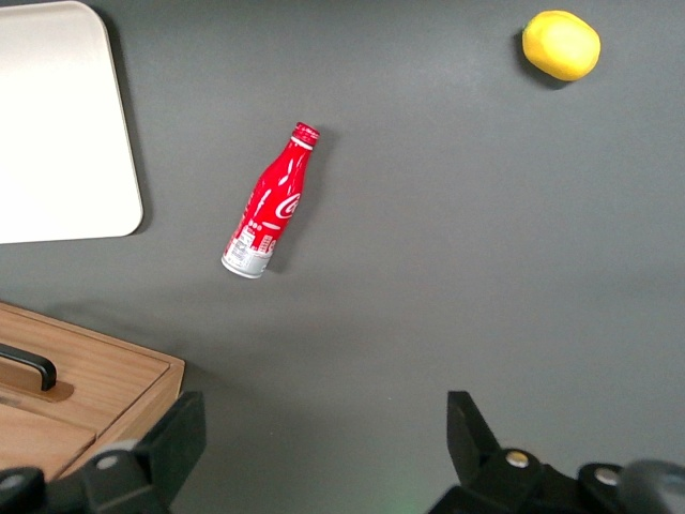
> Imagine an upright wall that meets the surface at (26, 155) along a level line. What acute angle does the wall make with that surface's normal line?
1 deg
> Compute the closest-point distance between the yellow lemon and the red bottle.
23 cm
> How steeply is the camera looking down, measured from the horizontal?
75 deg
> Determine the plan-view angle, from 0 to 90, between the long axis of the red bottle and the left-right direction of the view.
61 deg
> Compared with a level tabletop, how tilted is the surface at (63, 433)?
83 deg
